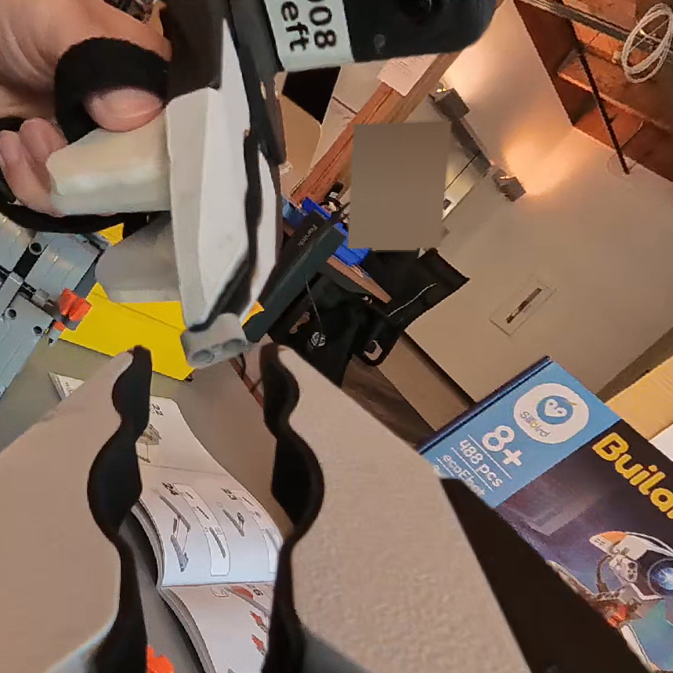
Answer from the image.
(1) depth of the spot at column 569, row 494
Round it.
Solution: About 43cm.
(2) Tell me the depth offset from the spot at column 294, row 461 to the spot at column 59, row 238. Round it.
Solution: About 22cm.
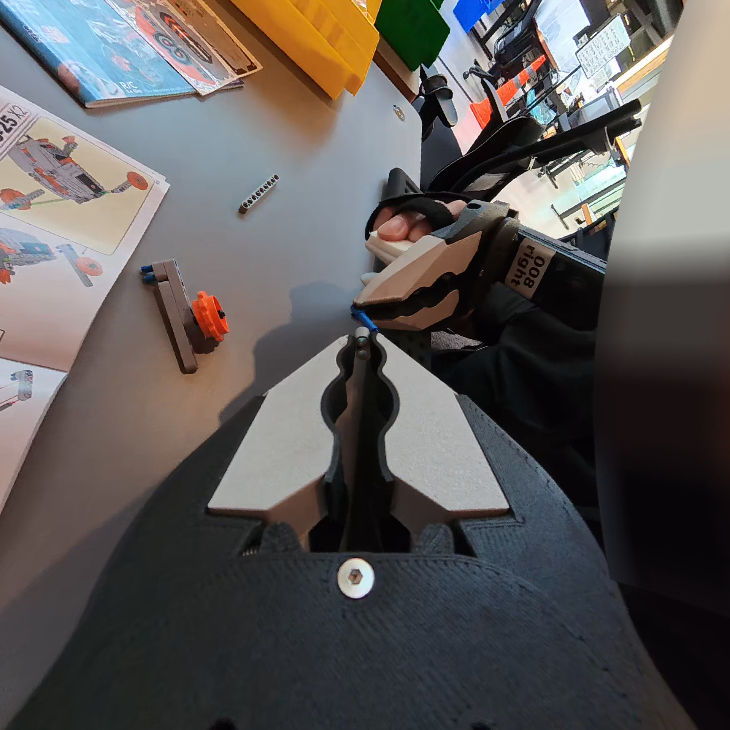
(3) depth of the spot at column 197, row 119
Round it.
Solution: About 30cm.
(4) Tell me the depth offset from the spot at column 497, row 379 to the spot at column 557, row 74. Round it.
Solution: About 276cm.
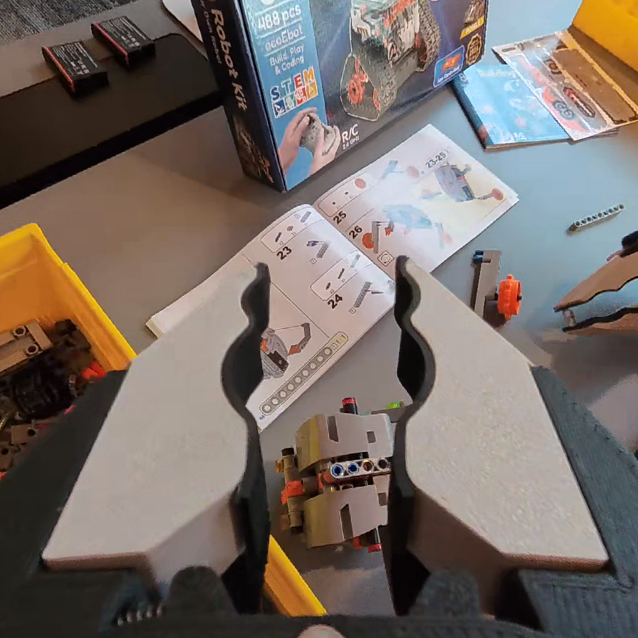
(5) depth of the spot at column 256, row 572
Round it.
Solution: About 29cm.
(6) Tell me the depth offset from the spot at column 401, row 165 to the spot at column 635, row 44. Round it.
Solution: About 11cm.
